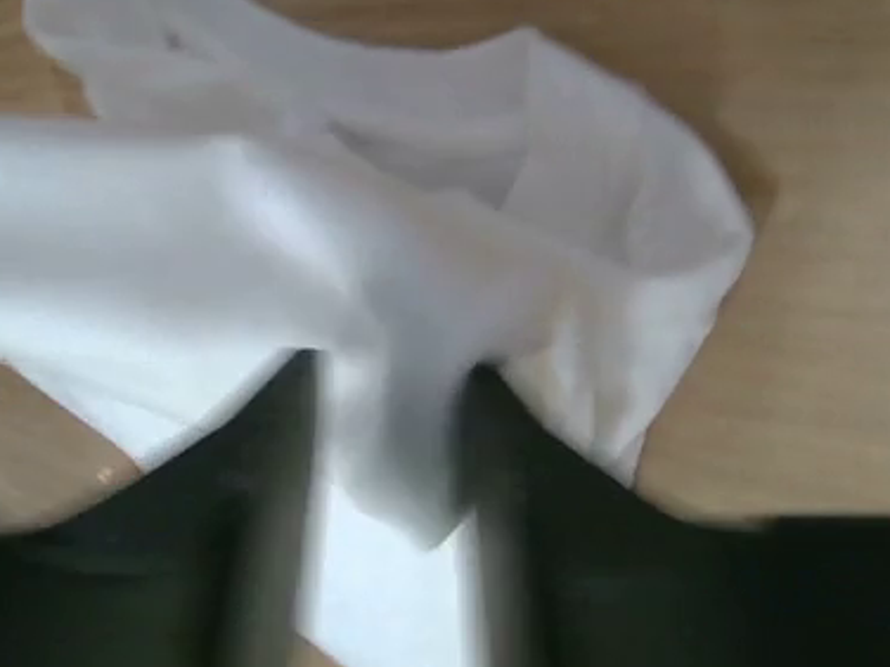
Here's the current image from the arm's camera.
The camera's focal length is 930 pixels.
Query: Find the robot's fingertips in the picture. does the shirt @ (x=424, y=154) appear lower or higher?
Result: The shirt @ (x=424, y=154) is higher in the picture.
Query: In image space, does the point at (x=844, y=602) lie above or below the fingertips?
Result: In the picture, the point at (x=844, y=602) is below the fingertips.
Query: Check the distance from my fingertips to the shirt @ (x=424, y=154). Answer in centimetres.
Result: My estimate: 9.6 centimetres.
